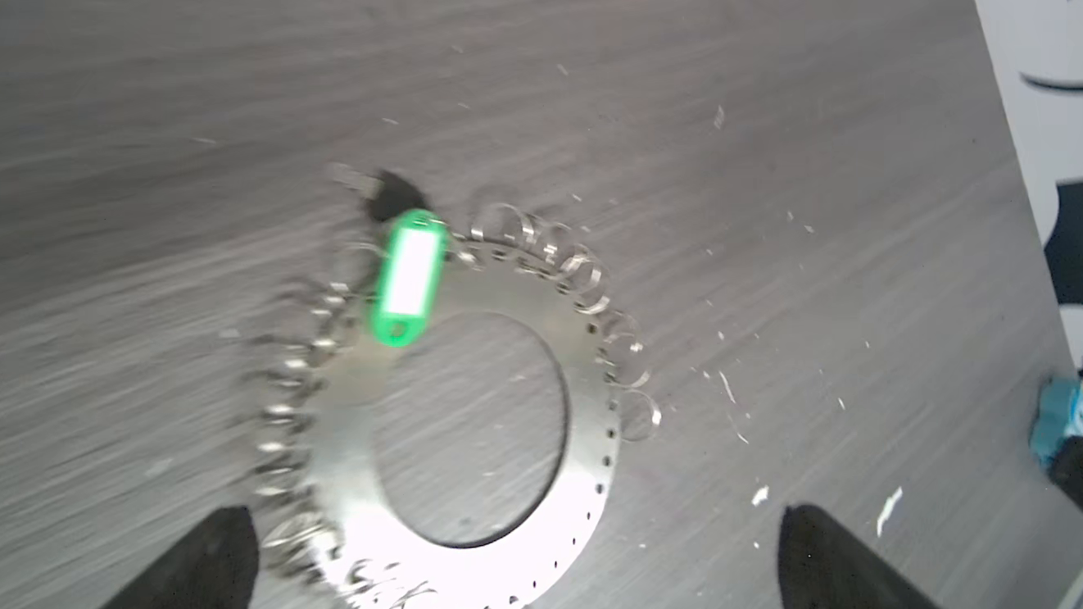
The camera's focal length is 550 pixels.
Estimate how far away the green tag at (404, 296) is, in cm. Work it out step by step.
Actual size ≈ 5.0 cm
Opposite edges: (392, 346), (427, 210)
Size in the image = √((427 - 392)² + (346 - 210)²) = 140 px
Distance = focal length · actual size / size in the image = 550 · 5.0 / 140 = 19.6 cm
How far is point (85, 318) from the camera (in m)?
0.17
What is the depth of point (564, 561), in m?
0.23
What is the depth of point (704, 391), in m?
0.28
